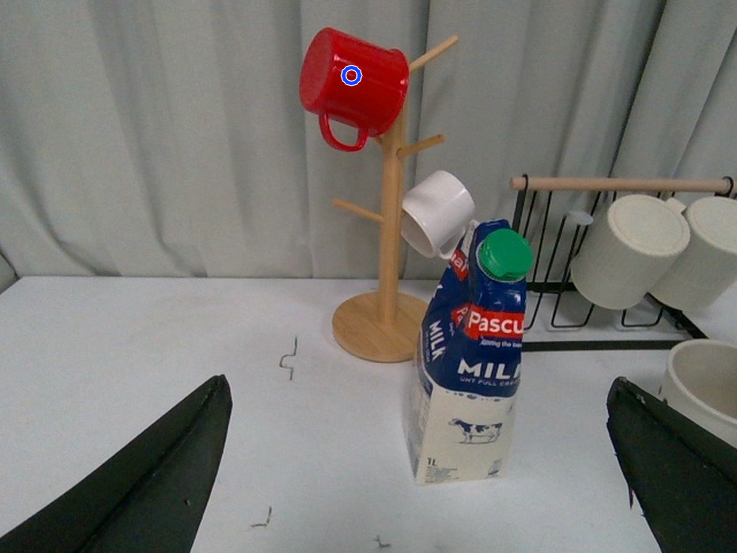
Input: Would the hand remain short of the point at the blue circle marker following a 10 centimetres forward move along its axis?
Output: yes
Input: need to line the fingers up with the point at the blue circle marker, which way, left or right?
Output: left
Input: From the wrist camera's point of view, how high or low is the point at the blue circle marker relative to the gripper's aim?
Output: 3.2 centimetres up
